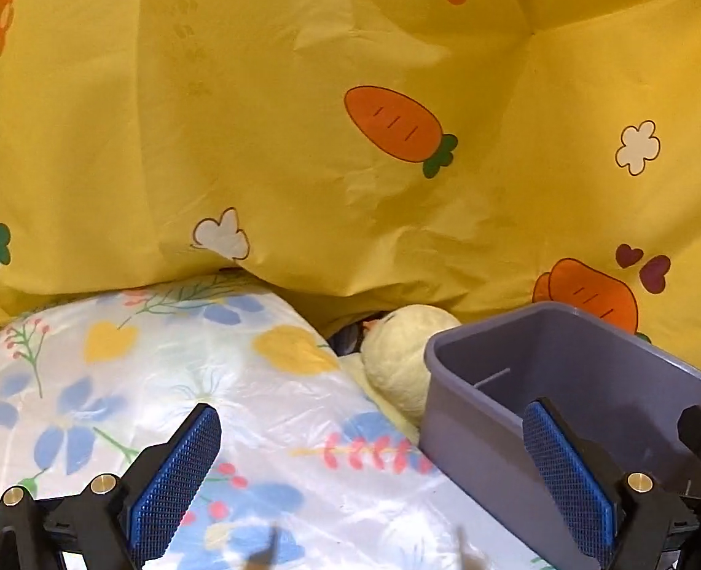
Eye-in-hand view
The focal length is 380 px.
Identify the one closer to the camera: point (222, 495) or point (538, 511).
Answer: point (538, 511)
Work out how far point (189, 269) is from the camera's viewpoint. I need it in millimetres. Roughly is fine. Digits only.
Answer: 368
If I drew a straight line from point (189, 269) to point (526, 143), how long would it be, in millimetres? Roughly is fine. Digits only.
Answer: 449
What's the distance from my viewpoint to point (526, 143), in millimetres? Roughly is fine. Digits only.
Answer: 443
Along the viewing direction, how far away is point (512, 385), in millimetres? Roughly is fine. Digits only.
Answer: 346
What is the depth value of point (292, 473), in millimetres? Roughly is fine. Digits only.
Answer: 222
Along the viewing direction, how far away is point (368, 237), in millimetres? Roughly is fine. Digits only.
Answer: 489
